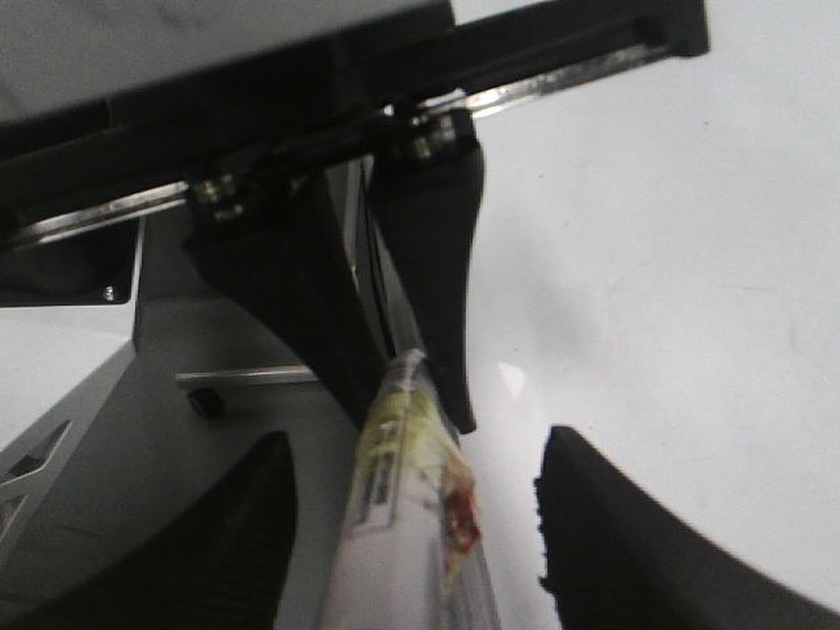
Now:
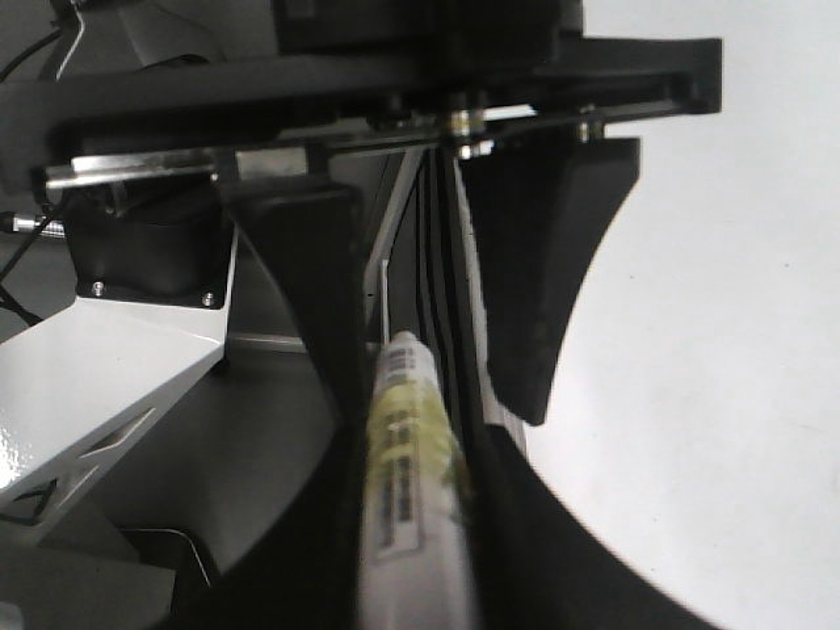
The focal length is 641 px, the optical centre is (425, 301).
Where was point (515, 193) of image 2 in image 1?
moved
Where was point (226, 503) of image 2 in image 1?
hidden
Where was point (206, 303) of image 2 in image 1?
[109, 298]
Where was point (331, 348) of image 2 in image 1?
moved
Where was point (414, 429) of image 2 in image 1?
moved
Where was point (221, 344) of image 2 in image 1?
[128, 340]
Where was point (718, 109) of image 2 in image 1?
moved
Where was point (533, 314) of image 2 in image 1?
moved
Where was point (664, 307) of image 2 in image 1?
[577, 189]
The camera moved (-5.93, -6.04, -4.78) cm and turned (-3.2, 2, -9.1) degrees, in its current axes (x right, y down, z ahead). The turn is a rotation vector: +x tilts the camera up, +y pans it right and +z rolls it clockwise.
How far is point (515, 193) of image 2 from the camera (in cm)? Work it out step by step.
Match in image 1: it moved, so can't triangulate
Estimated depth ≈ 15.4 cm
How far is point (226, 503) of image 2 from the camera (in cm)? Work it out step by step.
Match in image 1: hidden, so can't triangulate
Estimated depth ≈ 112.3 cm
